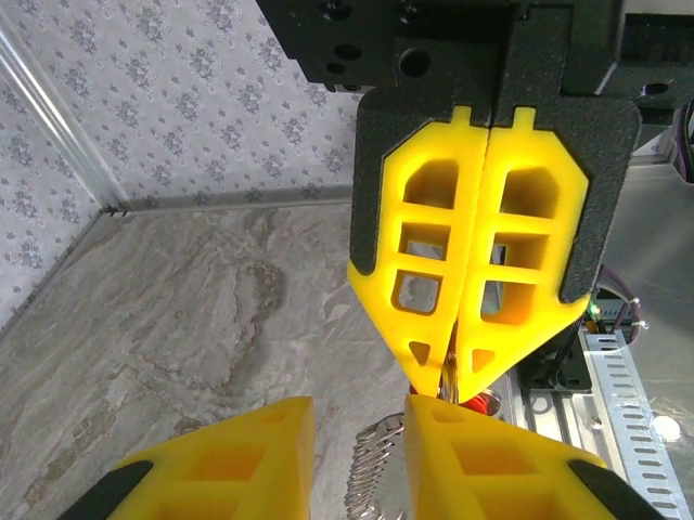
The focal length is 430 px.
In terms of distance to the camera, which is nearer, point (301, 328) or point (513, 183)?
point (513, 183)

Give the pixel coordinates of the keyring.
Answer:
(374, 477)

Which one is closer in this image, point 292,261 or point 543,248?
point 543,248

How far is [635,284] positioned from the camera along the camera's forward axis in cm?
51.2

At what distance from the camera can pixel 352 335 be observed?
531mm

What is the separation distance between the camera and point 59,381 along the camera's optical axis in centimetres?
55.6

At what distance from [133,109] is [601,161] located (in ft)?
2.700

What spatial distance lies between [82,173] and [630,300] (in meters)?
0.929

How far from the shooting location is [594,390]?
1.421 feet

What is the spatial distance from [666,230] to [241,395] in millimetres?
589

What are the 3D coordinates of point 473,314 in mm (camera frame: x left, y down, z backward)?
(-26, 12, -91)

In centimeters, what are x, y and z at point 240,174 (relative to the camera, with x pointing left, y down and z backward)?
(21.4, -16.4, -81.2)

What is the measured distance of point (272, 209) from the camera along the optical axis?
0.744m

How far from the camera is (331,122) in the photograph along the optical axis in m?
0.711

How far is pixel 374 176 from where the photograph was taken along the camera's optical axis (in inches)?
3.46

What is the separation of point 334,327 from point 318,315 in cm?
3.1

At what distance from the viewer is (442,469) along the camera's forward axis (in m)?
0.062

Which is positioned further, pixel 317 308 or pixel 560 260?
pixel 317 308
